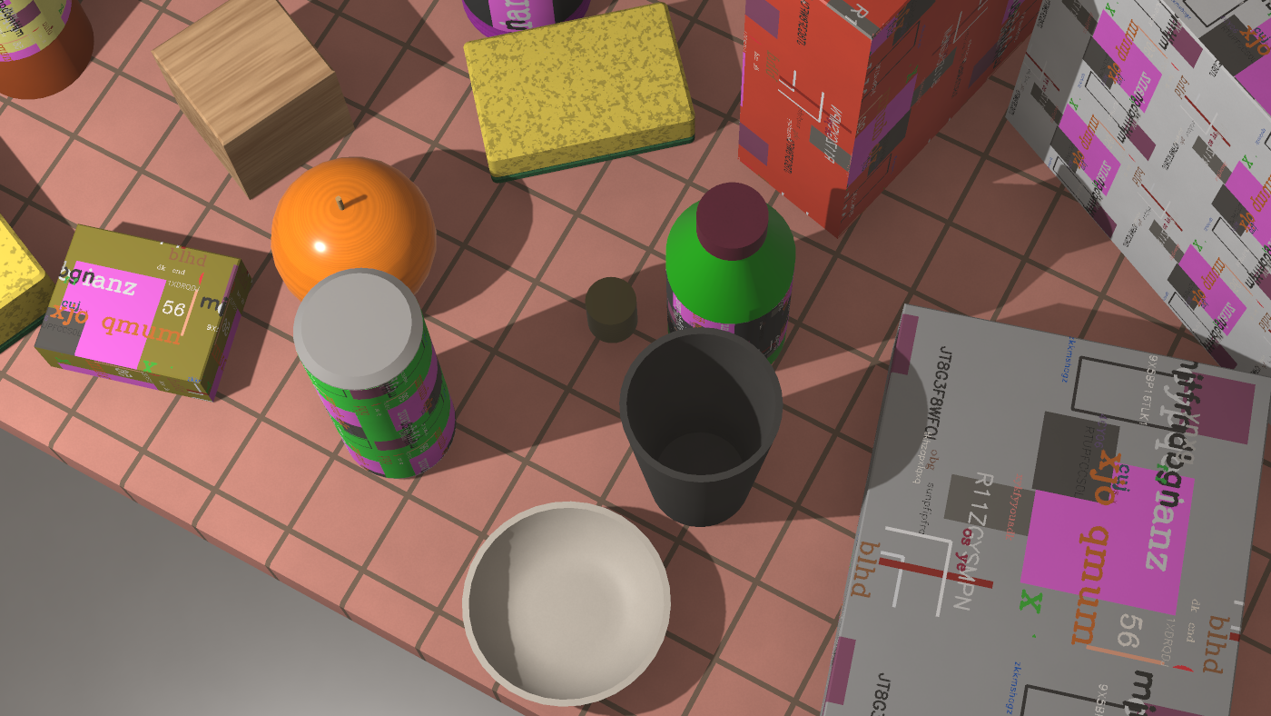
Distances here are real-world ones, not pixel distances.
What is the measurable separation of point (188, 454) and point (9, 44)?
0.212m

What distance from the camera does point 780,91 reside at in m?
0.896

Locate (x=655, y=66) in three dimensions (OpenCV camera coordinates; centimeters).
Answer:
(0.9, -14.0, 98.3)

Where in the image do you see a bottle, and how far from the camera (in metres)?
(732, 267), 0.857 metres

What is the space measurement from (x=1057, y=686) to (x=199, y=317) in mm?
418

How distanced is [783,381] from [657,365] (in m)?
0.109

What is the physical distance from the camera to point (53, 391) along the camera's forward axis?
3.162ft

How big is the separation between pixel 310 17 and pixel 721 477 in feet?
1.170

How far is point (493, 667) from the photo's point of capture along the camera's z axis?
0.890 meters

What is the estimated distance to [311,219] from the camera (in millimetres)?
916

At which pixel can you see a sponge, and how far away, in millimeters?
(580, 92), 979 millimeters

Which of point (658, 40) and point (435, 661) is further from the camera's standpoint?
point (658, 40)

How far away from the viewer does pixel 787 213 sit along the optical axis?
0.985 meters

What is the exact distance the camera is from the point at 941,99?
37.67 inches

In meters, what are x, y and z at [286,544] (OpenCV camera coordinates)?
(-0.160, 0.085, 0.935)

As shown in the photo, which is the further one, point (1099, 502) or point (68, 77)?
point (68, 77)

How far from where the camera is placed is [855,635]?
0.855 m

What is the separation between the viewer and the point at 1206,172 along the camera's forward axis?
0.854 metres

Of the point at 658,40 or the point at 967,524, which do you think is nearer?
the point at 967,524
